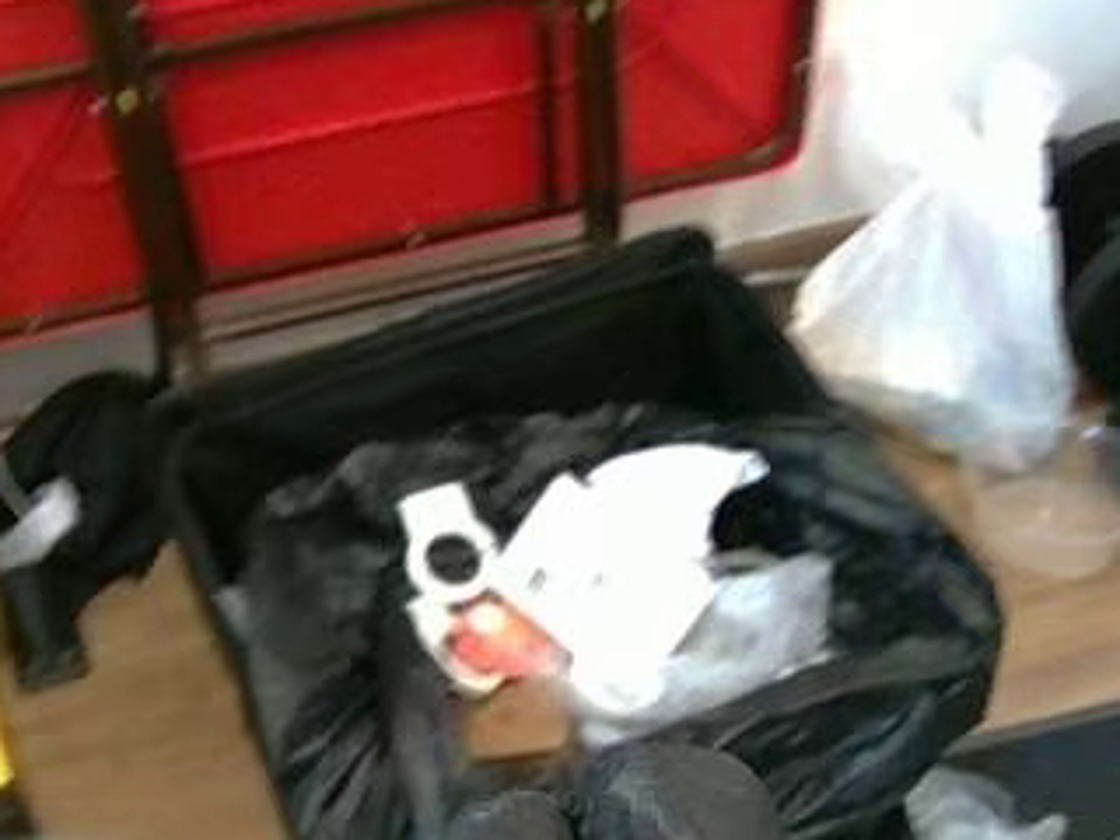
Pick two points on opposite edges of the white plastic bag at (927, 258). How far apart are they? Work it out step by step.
Actual size ~ 32.3 cm
Edges: (920, 100), (937, 443)
Size in pixels = sqrt((937 - 920)**2 + (443 - 100)**2) = 343 px
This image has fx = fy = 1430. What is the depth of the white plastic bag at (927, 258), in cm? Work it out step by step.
Depth = focal length * actual size / size in pixels = 1430 * 32.3 / 343 = 134.7 cm
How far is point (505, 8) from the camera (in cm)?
121.4
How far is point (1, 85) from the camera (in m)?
1.126
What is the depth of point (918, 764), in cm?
98.5
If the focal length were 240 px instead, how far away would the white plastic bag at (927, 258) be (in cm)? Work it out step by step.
Depth = focal length * actual size / size in pixels = 240 * 32.3 / 343 = 22.6 cm
